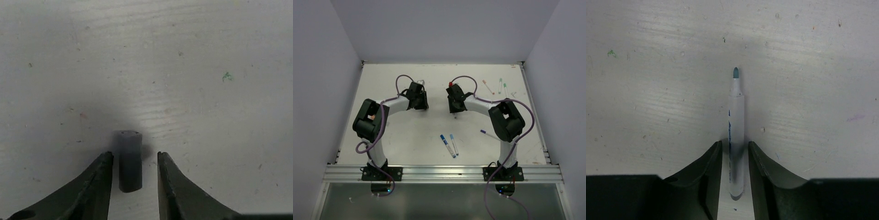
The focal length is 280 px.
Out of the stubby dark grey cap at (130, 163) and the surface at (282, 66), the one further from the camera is the surface at (282, 66).
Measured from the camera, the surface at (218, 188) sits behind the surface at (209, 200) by 9.7 centimetres.
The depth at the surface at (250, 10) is 15.6 centimetres.
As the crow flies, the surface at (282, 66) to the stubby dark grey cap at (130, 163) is 11.2 centimetres.
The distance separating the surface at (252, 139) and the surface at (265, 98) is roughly 2.8 centimetres.
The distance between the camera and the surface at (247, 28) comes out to 15.8 centimetres.
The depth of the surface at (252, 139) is 17.9 centimetres.
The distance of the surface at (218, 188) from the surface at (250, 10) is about 11.0 centimetres.
